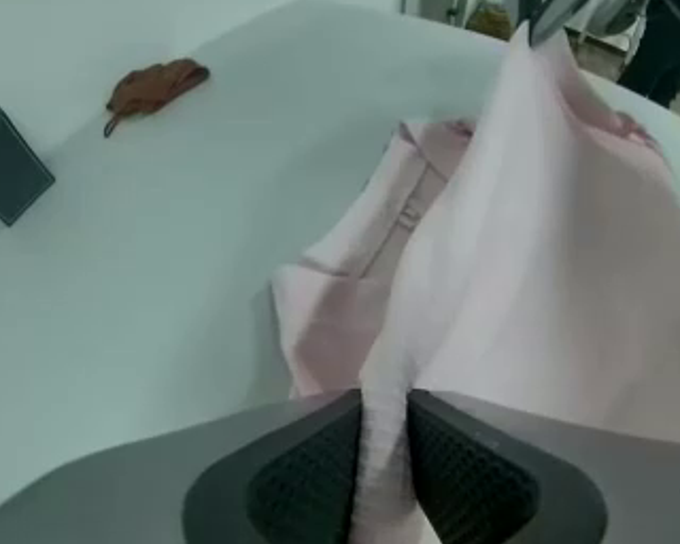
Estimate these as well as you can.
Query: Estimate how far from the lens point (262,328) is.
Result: Approximately 24.2cm.
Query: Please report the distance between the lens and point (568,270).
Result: Maybe 21.4cm.
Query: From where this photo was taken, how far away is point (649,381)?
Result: 16.5cm or so.
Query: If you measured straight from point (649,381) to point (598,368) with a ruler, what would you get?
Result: Best guess: 4.6cm.
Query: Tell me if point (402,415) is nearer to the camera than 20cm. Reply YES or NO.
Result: YES.
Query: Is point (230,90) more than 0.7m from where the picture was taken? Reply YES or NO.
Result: NO.
